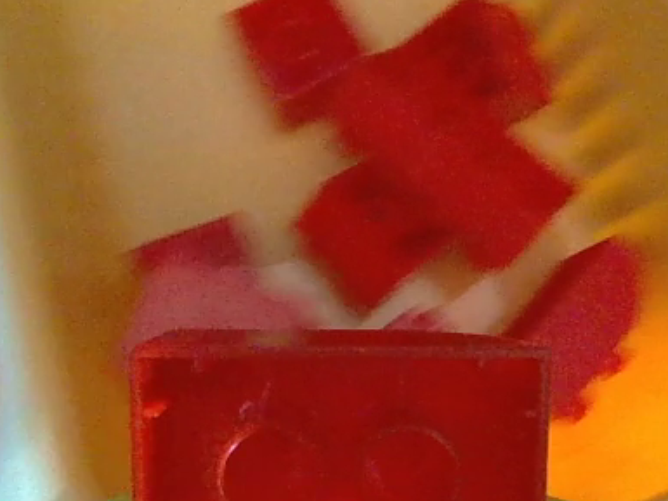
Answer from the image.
**How far does the camera sit from the surface at <412, 66>?**
0.182 meters

**From the camera's point of view, is the surface at <601, 35> more than 0.4 meters away?**
no

**Which one's further back, the surface at <589, 323> or the surface at <202, 18>?**
the surface at <202, 18>

**Which is closer to the camera if you compare the surface at <587, 172> and the surface at <153, 380>?**
the surface at <153, 380>

**The surface at <394, 118> closer than 0.3 meters to the lens?**
yes

**How far apart are the surface at <601, 35> and the surface at <153, 380> in real space, point to point?**
0.162 meters

**Determine the distance from the surface at <412, 66> to the surface at <202, 18>.**
0.077 meters

